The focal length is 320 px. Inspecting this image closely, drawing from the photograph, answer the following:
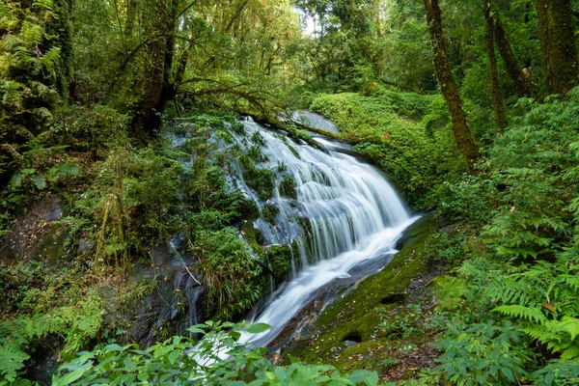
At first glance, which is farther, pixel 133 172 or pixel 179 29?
pixel 179 29

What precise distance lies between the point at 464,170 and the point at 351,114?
9397mm

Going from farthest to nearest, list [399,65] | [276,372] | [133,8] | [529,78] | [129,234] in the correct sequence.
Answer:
1. [399,65]
2. [529,78]
3. [133,8]
4. [129,234]
5. [276,372]

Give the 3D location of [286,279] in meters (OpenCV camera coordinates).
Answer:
(-0.07, 1.67, 6.20)

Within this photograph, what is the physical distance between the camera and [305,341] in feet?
14.5

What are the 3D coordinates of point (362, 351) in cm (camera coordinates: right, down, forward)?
(80, 174, 351)

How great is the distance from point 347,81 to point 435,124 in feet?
32.0

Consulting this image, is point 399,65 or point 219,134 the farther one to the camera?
point 399,65

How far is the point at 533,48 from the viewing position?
28.1 ft

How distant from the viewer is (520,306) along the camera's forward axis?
243cm

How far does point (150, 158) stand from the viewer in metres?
5.38

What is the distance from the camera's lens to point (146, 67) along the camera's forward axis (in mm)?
6992

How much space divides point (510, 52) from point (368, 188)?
4.95 m

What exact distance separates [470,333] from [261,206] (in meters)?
4.90

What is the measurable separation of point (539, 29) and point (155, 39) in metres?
6.94

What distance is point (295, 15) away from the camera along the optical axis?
2212 centimetres

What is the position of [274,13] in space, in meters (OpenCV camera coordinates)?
(-0.95, -11.45, 20.39)

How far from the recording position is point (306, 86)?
2194 centimetres

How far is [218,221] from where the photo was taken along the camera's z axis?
5805mm

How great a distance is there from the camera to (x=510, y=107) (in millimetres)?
8641

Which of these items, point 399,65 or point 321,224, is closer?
point 321,224

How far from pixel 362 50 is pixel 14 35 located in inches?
783

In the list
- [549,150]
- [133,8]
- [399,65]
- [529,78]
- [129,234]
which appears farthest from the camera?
[399,65]
